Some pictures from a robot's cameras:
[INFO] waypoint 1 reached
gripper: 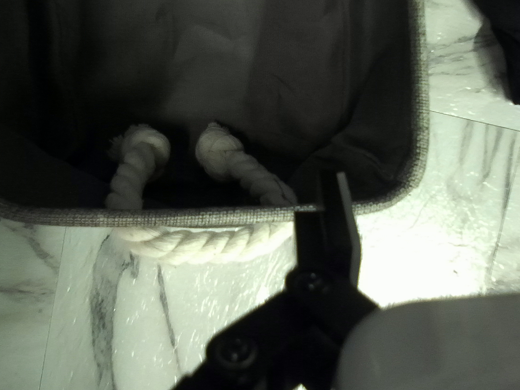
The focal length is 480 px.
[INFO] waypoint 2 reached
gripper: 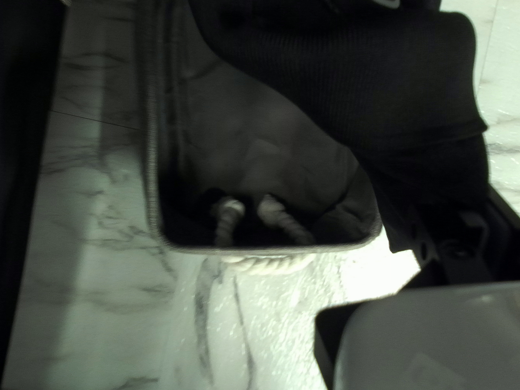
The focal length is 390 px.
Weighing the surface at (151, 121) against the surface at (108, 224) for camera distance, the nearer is the surface at (151, 121).
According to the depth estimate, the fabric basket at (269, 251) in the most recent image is 33.0 centimetres from the camera.
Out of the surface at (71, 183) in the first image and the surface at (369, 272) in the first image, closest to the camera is the surface at (71, 183) in the first image.
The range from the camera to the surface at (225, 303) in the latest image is 45.1 centimetres.
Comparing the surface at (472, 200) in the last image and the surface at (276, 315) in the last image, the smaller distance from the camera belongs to the surface at (472, 200) in the last image.
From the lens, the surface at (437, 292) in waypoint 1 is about 36.1 centimetres away.
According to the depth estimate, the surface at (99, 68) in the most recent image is 42.8 centimetres from the camera.
